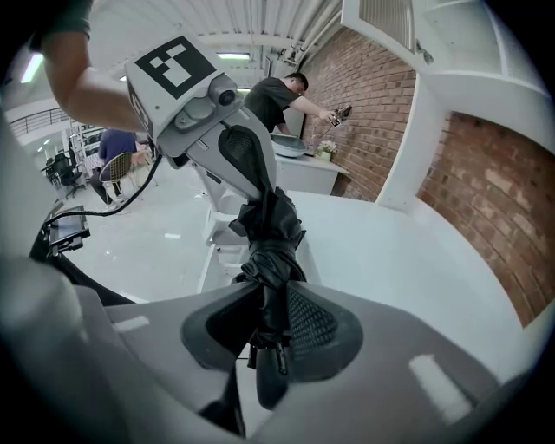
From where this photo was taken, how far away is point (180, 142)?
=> 102 mm
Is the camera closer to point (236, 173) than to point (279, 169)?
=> Yes
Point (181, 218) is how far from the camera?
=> 1397 mm
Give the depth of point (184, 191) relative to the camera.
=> 1895 mm
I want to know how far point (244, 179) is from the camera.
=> 138 mm
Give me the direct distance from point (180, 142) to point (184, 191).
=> 2301 mm
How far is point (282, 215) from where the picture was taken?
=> 142 mm
